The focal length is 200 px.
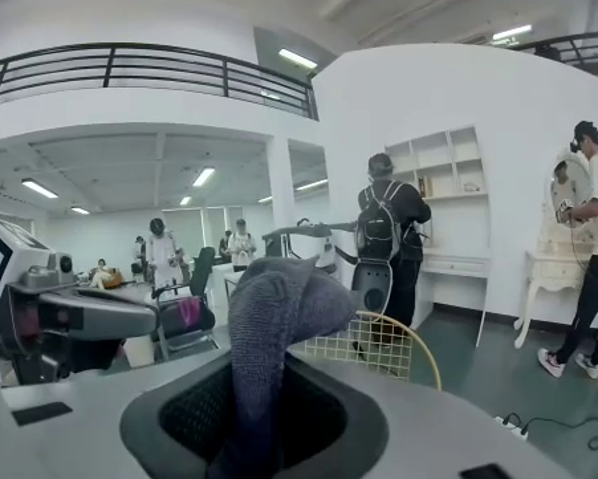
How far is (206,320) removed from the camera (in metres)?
1.333

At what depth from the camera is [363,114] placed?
255.5 centimetres

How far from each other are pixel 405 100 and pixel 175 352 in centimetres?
373.5

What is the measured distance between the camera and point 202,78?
7.078 ft

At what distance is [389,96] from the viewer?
2.234m

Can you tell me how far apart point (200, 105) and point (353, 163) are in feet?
6.987

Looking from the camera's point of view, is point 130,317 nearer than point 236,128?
Yes

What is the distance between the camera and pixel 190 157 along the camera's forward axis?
3252mm

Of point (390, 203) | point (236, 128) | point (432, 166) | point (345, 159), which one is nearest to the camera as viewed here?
point (390, 203)

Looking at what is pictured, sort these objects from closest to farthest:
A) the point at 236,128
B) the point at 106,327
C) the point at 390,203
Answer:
the point at 106,327 → the point at 390,203 → the point at 236,128

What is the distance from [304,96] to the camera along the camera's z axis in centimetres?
331.3

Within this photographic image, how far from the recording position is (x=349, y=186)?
291.6cm

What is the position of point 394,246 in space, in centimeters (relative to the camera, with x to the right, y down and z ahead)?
(68.5, 4.1, 142.2)

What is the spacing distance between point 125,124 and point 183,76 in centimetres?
112.1

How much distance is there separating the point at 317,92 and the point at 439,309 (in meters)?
3.667

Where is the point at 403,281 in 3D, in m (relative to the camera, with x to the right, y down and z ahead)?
(0.817, 0.314, 1.501)

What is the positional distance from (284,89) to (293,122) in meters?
0.867

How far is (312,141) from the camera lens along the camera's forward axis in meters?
3.099

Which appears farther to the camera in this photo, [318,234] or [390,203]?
[318,234]

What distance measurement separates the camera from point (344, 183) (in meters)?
2.991

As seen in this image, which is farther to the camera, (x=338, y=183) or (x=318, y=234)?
(x=338, y=183)

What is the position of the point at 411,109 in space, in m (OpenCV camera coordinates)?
(1.347, -1.489, 2.055)

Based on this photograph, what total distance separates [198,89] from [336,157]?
220.0 cm
